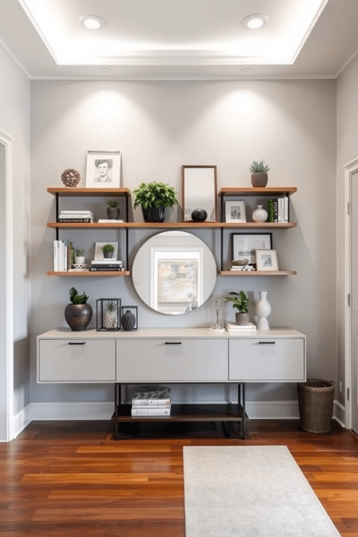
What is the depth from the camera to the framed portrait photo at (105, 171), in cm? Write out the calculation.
Edge pixels: (104, 151), (103, 187)
Real size parallel to the image plane ≈ 30.8 cm
Size in pixels = √((104 − 103)² + (187 − 151)²) = 36 px
Focal length ≈ 430 px
Distance = focal length × real size / size in pixels = 430 × 30.8 / 36 = 367.9 cm
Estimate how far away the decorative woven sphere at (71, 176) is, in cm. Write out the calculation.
Edge pixels: (60, 177), (80, 177)
Real size parallel to the image plane ≈ 15.7 cm
Size in pixels = 80 − 60 = 20 px
Distance = focal length × real size / size in pixels = 430 × 15.7 / 20 = 337.6 cm
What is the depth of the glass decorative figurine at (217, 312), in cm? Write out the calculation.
Edge pixels: (217, 297), (217, 331)
Real size parallel to the image plane ≈ 28.3 cm
Size in pixels = 331 − 297 = 34 px
Distance = focal length × real size / size in pixels = 430 × 28.3 / 34 = 357.9 cm
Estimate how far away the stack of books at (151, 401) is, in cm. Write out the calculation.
Edge pixels: (132, 401), (170, 401)
Real size parallel to the image plane ≈ 29.3 cm
Size in pixels = 170 − 132 = 38 px
Distance = focal length × real size / size in pixels = 430 × 29.3 / 38 = 331.6 cm
